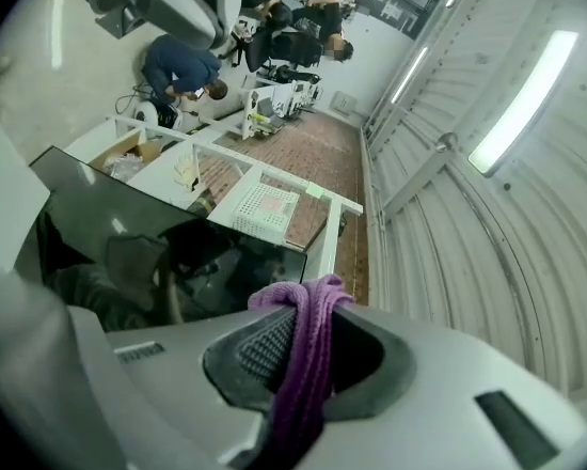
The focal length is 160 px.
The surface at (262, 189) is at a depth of 0.70 m.
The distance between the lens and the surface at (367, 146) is 3.19 m.
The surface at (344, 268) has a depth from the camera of 1.36 m.
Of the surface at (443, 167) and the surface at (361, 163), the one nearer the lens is the surface at (443, 167).
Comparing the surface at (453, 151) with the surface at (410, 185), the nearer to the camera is the surface at (453, 151).
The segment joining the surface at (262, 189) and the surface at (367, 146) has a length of 3.62 m.
